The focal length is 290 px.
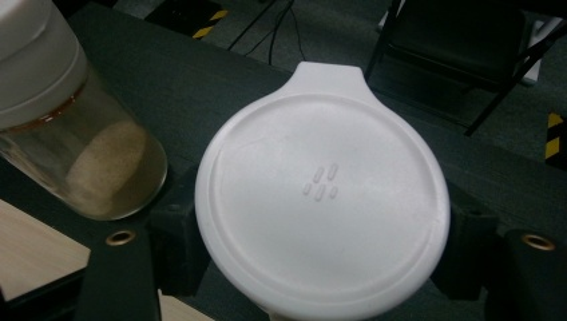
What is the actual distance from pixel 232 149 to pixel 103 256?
4.1cm

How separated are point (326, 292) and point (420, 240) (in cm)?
2.7

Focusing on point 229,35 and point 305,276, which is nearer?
point 305,276

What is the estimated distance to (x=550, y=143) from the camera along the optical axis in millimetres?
1460

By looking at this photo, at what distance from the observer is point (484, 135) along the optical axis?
1473 millimetres

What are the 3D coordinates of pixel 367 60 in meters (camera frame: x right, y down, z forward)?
(0.527, -0.624, 1.820)

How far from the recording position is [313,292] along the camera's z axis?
6.9cm

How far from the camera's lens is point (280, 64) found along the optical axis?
5.885 feet

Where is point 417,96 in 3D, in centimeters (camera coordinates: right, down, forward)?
(74.8, -35.2, 160.8)

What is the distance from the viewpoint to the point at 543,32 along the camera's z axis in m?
1.66

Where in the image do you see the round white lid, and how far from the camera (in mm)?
[324, 194], 79 mm

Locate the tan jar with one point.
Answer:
[82,142]

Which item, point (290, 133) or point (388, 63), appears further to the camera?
point (388, 63)

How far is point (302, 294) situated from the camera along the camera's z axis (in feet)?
0.22

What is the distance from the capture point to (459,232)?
7.8 cm

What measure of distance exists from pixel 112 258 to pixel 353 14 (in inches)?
91.03

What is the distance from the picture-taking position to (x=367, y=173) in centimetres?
8.2

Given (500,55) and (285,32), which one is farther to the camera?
(285,32)

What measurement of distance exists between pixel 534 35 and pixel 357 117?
2285mm
